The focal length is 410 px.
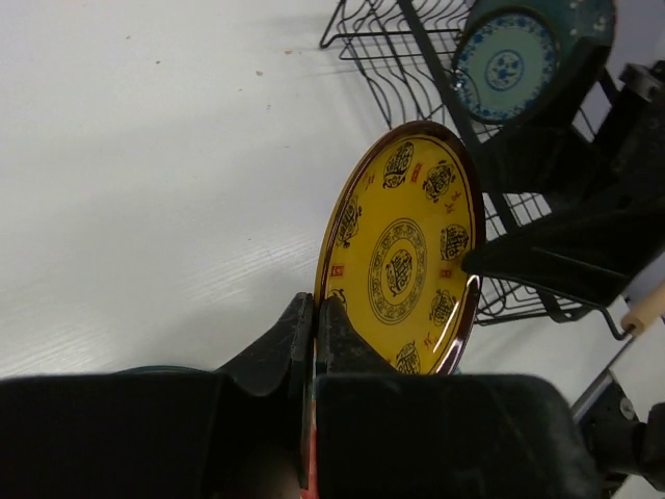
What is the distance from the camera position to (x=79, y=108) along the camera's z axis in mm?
360

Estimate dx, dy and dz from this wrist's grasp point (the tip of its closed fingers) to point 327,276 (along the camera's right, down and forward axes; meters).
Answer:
(0.003, -0.009, -0.002)

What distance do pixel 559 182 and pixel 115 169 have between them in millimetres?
358

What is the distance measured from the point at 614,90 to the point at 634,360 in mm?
402

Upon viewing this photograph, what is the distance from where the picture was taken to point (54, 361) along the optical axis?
11.90 inches

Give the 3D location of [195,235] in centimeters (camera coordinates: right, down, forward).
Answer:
(-12.9, -1.8, 37.6)

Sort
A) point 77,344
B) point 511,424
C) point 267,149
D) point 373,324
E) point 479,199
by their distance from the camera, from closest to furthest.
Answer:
point 511,424, point 373,324, point 479,199, point 77,344, point 267,149

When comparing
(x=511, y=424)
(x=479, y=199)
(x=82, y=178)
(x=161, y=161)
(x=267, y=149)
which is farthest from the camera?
(x=267, y=149)

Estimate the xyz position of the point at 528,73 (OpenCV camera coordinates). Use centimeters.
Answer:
(26.0, -24.6, 54.3)

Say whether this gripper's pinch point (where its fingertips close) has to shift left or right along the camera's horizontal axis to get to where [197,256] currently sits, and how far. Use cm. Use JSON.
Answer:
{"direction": "left", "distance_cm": 12.0}

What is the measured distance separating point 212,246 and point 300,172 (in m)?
0.131

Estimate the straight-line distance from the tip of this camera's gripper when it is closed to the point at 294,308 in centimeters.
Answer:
2.6

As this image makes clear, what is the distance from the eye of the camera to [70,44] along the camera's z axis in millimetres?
371

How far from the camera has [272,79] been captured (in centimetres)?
46.4

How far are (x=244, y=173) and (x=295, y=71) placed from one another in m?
0.157

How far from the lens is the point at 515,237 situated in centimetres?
20.5

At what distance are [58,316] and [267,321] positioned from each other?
0.167 m

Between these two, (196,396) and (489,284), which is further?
(489,284)

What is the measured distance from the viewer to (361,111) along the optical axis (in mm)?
510

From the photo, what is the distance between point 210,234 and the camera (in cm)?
38.2

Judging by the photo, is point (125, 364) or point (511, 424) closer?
point (511, 424)

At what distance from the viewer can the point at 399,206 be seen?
19.5 centimetres

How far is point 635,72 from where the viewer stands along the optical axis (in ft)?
0.718

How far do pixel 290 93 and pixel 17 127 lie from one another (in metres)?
0.264

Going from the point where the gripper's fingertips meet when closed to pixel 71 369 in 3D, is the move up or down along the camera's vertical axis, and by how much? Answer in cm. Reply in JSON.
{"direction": "down", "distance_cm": 7.0}

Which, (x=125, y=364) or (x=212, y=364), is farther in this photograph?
(x=212, y=364)

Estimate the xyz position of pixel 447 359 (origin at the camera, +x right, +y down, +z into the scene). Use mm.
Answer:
(63, 58, 228)
